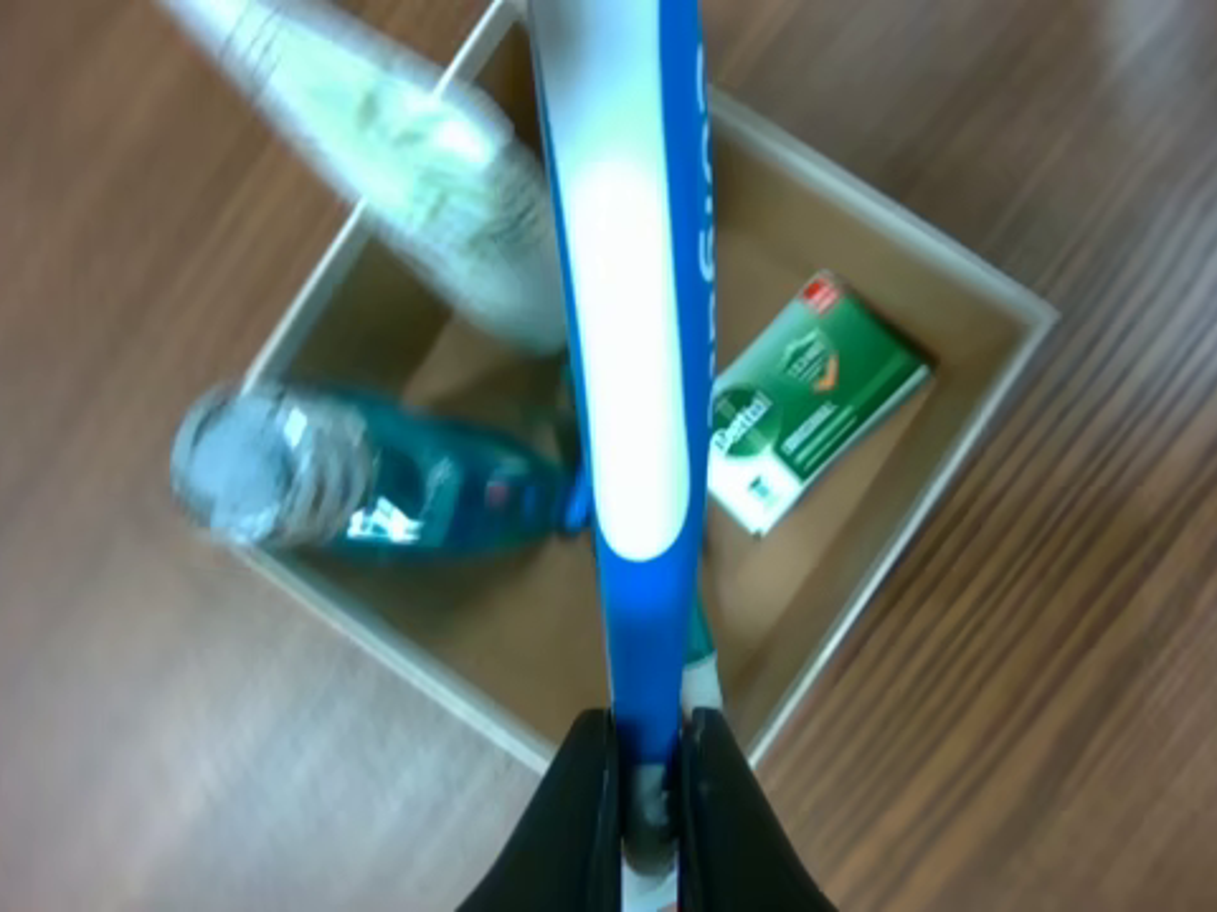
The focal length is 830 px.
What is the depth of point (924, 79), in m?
0.329
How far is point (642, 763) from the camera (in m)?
0.080
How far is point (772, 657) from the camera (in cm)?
29.9
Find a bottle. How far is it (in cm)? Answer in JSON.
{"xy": [310, 467], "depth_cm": 16.7}
